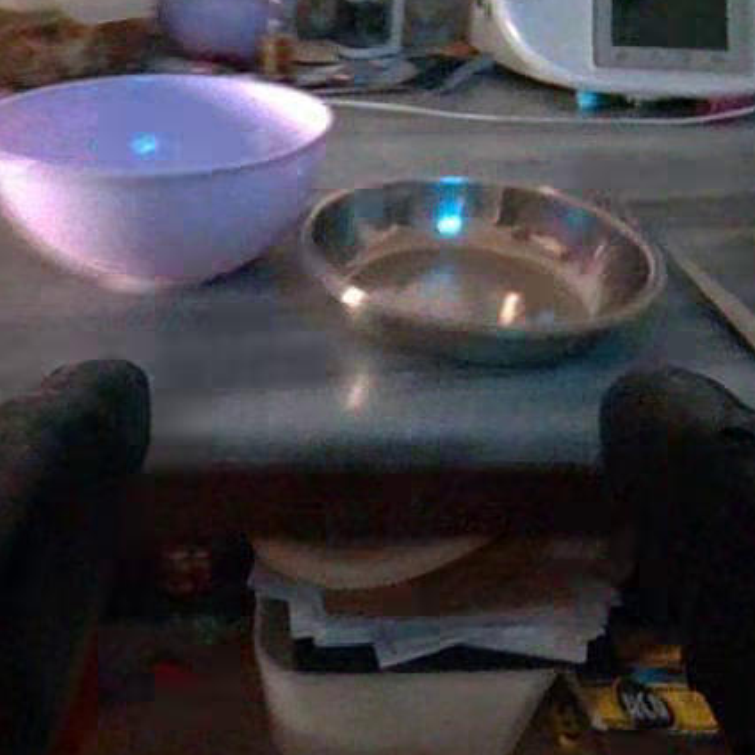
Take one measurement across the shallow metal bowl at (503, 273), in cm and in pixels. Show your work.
Actual span ≈ 13.3 cm
Opposite edges: (301, 249), (660, 293)
Span in the image = √((660 − 301)² + (293 − 249)²) = 362 px
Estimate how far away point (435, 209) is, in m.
0.337
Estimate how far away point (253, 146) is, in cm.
34.5
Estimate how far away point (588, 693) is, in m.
0.822
